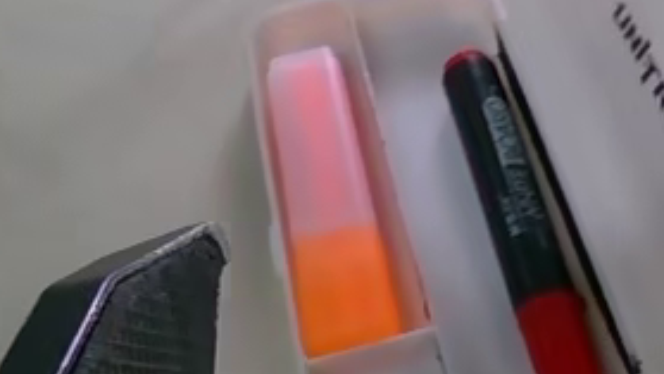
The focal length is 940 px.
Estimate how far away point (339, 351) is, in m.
0.255
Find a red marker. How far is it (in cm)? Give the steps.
Position in the image: (550, 313)
Edge pixels: (493, 246), (551, 227)
Size in pixels = √((551 - 493)² + (246 - 227)²) = 61 px
Physical size ≈ 1.7 cm
Distance from the camera = focal length × physical size / size in pixels = 940 × 1.7 / 61 = 26.2 cm
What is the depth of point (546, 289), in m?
0.255
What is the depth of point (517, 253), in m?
0.262
